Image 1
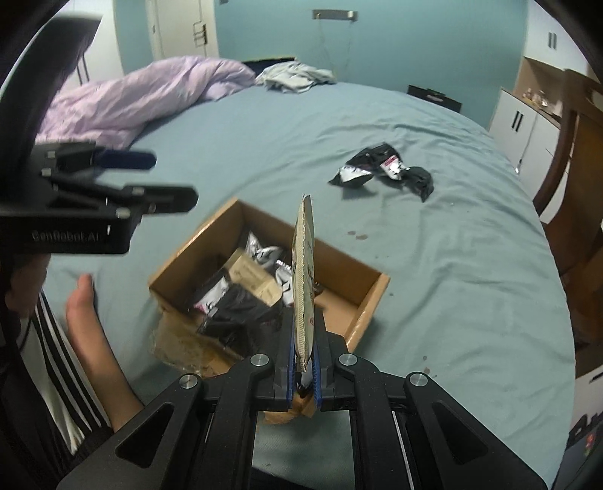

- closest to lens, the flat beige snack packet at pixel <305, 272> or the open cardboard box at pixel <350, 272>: the flat beige snack packet
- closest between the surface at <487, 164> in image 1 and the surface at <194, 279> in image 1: the surface at <194, 279> in image 1
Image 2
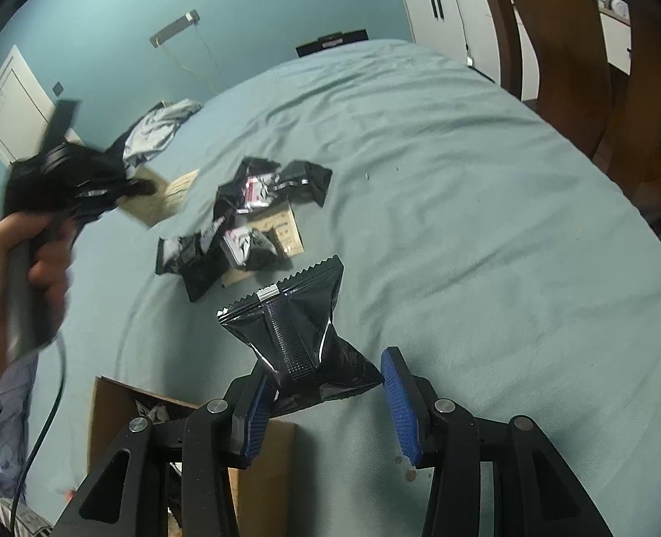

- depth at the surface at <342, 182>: 29.7 cm
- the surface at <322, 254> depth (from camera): 25.4 cm
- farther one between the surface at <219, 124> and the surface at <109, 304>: the surface at <219, 124>
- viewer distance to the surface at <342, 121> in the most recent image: 37.8 cm
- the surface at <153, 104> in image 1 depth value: 49.7 cm
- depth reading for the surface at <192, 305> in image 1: 20.4 cm
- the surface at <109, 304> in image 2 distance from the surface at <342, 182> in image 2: 39.0 cm
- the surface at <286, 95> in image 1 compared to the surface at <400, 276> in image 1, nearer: the surface at <400, 276> in image 1
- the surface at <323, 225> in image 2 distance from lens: 27.3 cm
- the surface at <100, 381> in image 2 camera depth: 17.1 cm
